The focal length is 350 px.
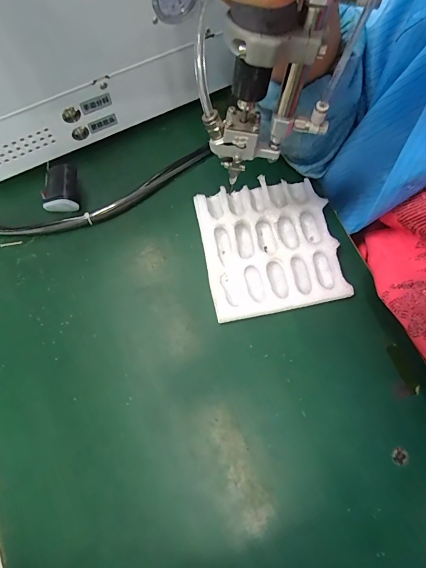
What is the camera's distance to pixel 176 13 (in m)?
0.30

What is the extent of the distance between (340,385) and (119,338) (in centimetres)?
21.1

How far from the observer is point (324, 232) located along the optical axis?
1.140 ft

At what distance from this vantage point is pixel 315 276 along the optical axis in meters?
0.34

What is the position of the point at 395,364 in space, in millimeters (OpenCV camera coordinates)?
(172, 76, 332)

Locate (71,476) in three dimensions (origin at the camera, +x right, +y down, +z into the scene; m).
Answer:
(-0.120, 0.164, 0.299)

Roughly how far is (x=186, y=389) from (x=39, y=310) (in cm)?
16.2

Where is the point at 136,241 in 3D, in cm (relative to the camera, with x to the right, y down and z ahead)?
(-8.0, -4.4, 36.7)

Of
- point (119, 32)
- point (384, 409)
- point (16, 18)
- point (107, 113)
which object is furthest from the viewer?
point (107, 113)

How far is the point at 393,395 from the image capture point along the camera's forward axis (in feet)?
1.06

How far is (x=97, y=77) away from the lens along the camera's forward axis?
1.037 feet

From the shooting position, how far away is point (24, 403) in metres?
0.31

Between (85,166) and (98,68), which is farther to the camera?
(85,166)

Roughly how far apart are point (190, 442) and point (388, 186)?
0.27m

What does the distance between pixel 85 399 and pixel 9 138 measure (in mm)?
252

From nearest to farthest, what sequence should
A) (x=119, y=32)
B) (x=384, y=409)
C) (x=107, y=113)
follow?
1. (x=119, y=32)
2. (x=384, y=409)
3. (x=107, y=113)

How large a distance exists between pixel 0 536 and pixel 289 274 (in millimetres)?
331

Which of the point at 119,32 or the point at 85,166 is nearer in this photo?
the point at 119,32

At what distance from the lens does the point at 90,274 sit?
352 mm

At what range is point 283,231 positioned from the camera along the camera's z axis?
1.191 ft

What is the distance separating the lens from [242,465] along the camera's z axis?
0.30 m

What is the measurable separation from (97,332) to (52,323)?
0.05 metres
